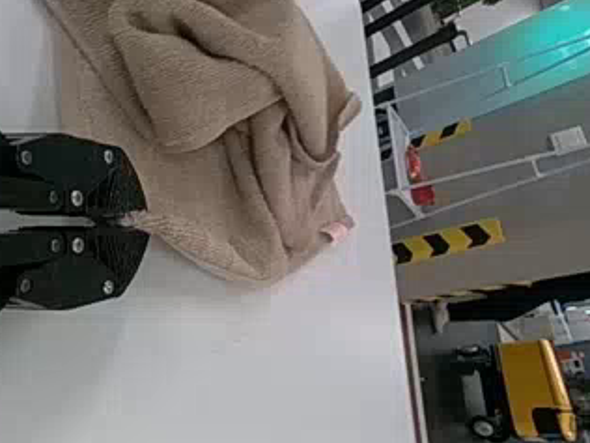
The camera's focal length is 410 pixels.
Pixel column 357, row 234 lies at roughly 0.5 m from the camera.
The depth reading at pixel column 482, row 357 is 3.6 m.
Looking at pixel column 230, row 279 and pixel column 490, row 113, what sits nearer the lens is pixel column 230, row 279.
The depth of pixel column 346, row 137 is 0.5 m.
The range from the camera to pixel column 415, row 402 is 2.6 m.
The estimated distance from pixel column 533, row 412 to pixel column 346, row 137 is 3.5 m.
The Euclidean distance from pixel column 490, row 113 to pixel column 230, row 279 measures 2.3 m.
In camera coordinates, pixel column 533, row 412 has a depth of 3.2 m.
